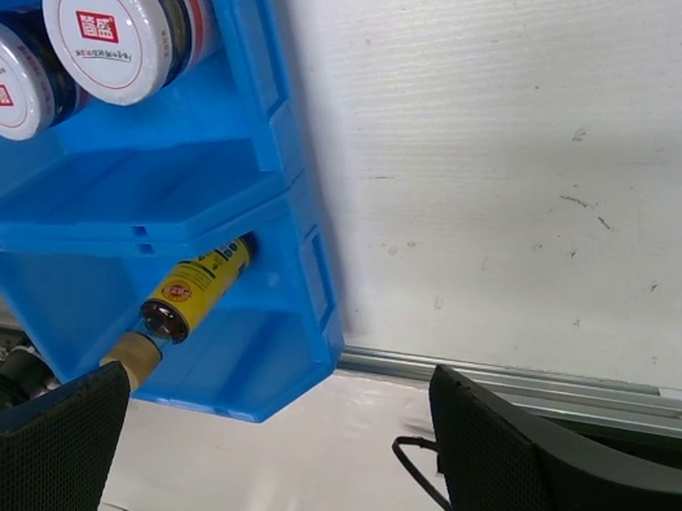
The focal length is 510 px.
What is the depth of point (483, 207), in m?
0.314
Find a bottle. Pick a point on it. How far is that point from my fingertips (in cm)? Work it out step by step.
Where the fingertips would meet: pixel (277, 373), depth ≈ 14.9 cm
Bottle: pixel (124, 47), depth ≈ 22.5 cm
Ahead = object depth - fingertip depth = 22.5 - 14.9 = 7.6 cm
Right of the fingertips ≈ -7.2 cm
Down from the fingertips ≈ -13.7 cm
Distance = √(ahead² + right² + down²) = √(7.6² + (-7.2)² + (-13.7)²) = 17.2 cm
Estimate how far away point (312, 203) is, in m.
0.327
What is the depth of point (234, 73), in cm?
26.1
